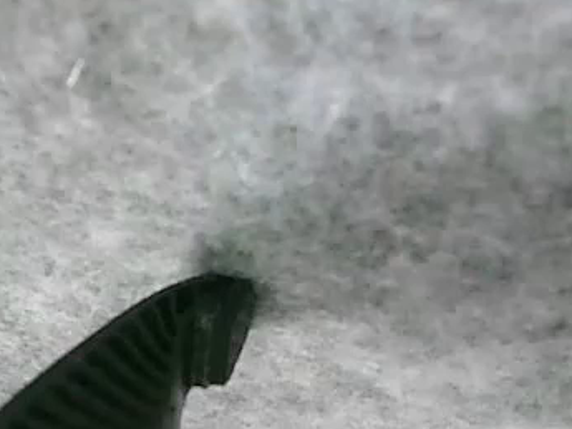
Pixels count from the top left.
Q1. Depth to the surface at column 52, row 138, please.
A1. 9.7 cm

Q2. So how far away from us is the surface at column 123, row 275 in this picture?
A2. 12.0 cm

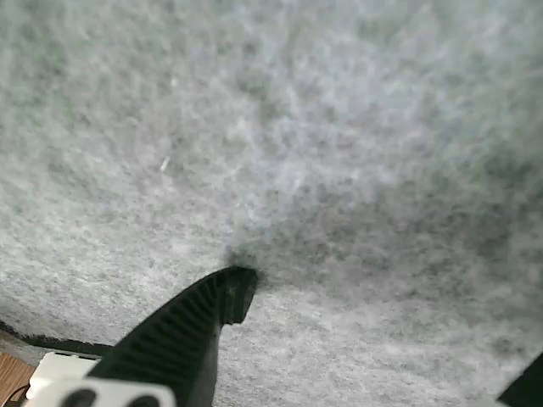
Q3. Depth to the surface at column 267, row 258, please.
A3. 10.6 cm

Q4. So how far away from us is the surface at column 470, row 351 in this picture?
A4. 12.1 cm

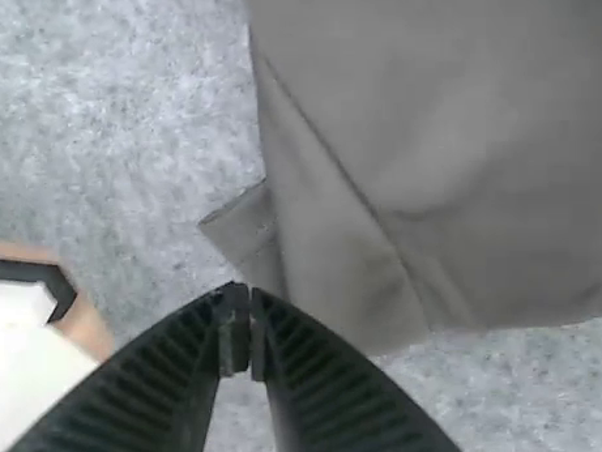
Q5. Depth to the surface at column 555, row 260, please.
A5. 20.7 cm

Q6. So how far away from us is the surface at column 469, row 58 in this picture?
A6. 17.3 cm

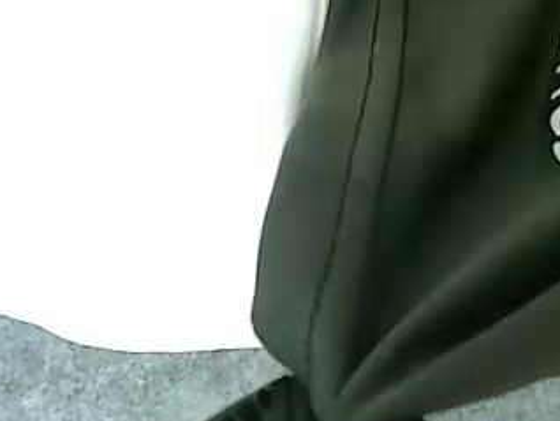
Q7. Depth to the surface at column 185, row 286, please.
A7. 16.4 cm

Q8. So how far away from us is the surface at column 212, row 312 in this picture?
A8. 16.6 cm

